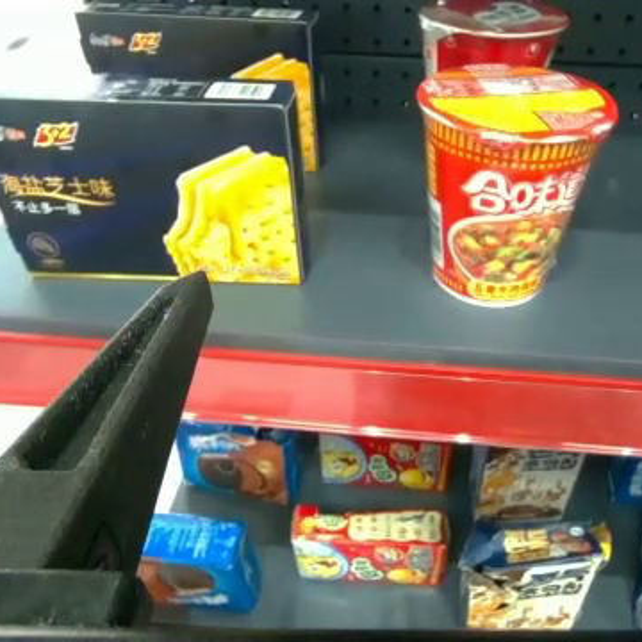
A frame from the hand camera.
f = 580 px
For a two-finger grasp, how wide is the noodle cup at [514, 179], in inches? 2.9
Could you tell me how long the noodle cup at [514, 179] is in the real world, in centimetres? 11.2
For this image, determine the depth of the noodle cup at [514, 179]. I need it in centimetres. 25.0
